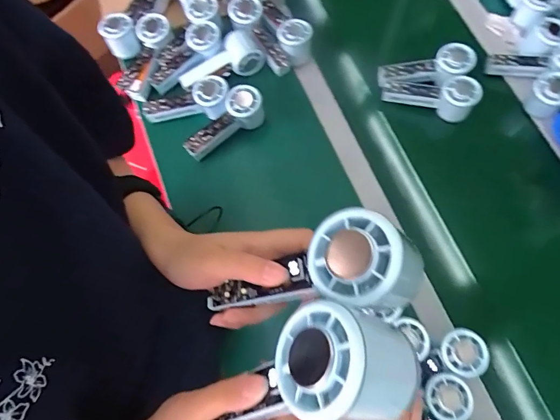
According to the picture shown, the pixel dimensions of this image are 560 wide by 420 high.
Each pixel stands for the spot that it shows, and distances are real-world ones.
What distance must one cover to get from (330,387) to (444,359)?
401mm

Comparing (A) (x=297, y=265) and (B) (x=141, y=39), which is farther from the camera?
(B) (x=141, y=39)

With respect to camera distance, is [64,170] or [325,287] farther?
[64,170]

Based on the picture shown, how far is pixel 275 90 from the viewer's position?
0.70 metres

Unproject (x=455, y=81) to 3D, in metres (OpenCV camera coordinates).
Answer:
(0.293, -0.213, 0.649)

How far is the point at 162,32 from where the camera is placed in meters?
0.69

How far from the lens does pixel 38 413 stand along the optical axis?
253 millimetres

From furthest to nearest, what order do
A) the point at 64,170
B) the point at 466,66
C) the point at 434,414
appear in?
1. the point at 466,66
2. the point at 434,414
3. the point at 64,170

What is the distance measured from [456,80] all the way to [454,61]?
0.109 feet

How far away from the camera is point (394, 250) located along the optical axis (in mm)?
218

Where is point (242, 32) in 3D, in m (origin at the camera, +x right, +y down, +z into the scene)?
(-0.067, -0.315, 0.693)

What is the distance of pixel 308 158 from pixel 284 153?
0.04m

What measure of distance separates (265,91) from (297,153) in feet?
0.42

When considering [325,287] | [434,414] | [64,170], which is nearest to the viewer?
[325,287]

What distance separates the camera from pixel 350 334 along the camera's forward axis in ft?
0.62

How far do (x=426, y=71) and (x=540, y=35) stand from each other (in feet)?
0.65

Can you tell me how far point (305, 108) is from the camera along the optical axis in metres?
0.69

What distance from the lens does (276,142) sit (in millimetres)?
711

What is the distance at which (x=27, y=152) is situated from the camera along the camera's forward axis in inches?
9.25

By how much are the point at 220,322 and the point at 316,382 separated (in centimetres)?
11.9

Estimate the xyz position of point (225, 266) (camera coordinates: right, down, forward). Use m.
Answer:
(-0.038, 0.039, 0.272)

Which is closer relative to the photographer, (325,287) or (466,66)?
(325,287)

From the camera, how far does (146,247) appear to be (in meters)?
0.32
